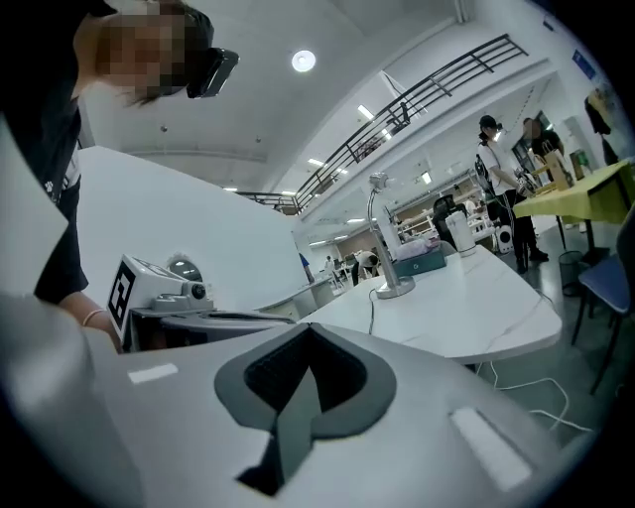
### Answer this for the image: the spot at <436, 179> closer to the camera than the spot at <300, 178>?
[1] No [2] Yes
2

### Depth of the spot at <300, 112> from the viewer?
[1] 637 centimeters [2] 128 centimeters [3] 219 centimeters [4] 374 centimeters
4

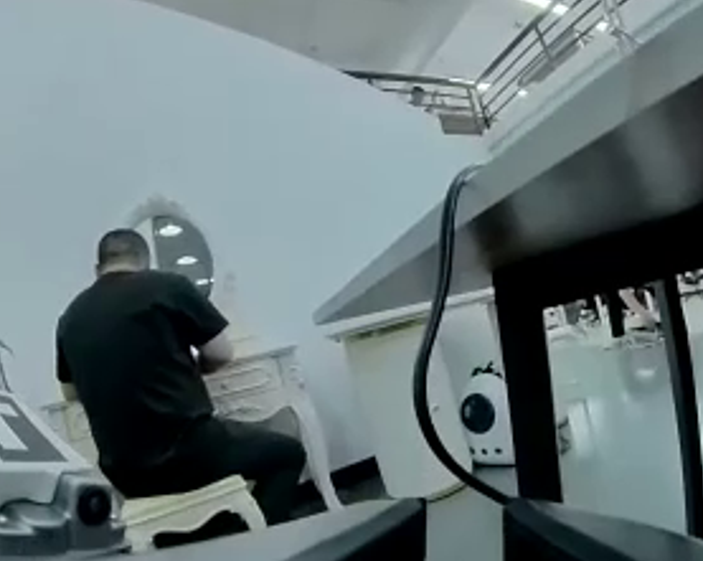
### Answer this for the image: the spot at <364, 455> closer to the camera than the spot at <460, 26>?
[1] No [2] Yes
2

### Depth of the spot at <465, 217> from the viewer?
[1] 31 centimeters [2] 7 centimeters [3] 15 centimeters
3

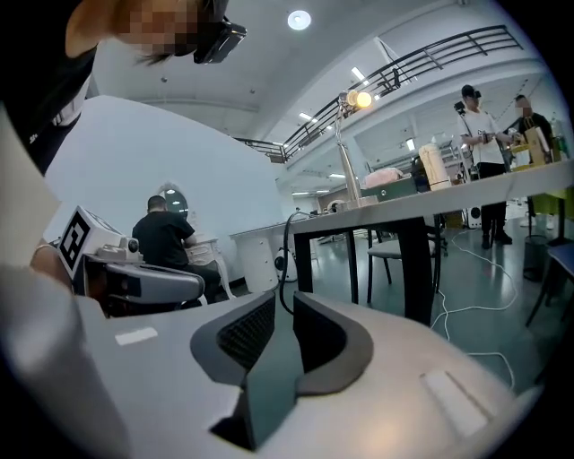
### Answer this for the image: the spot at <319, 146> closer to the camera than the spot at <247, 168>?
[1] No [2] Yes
1

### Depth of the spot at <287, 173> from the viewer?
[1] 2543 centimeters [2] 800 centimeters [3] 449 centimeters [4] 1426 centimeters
3

